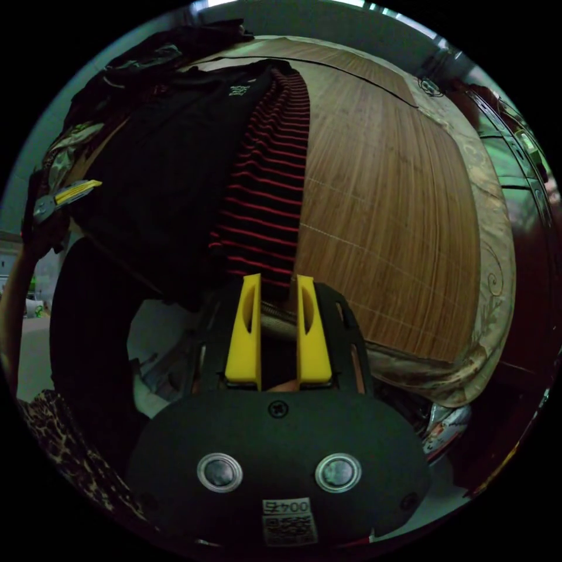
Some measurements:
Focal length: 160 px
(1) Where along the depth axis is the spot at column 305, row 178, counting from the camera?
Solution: Close to 21.5 centimetres.
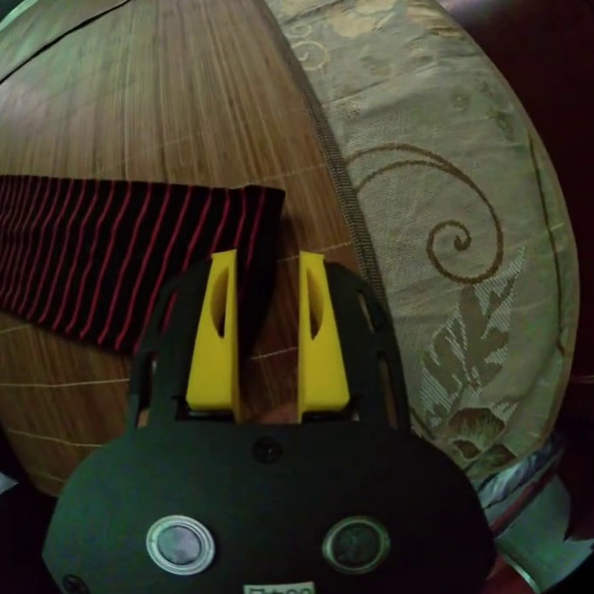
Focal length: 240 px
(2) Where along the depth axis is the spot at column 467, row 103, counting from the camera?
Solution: Close to 15.9 centimetres.
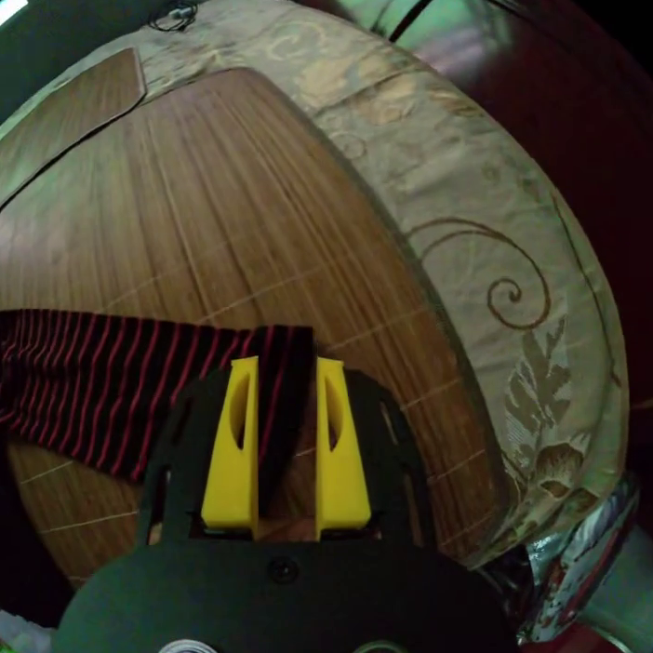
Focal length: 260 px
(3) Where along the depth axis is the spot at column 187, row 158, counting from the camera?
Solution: Close to 28.7 centimetres.
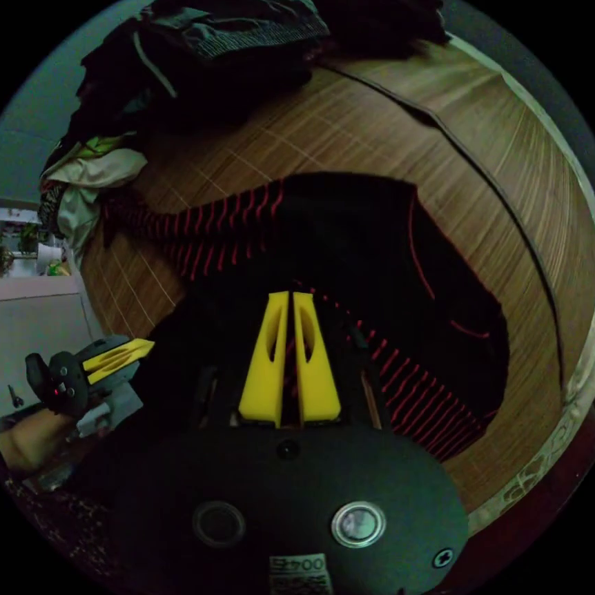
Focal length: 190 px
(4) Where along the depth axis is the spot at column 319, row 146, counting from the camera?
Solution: Close to 25.9 centimetres.
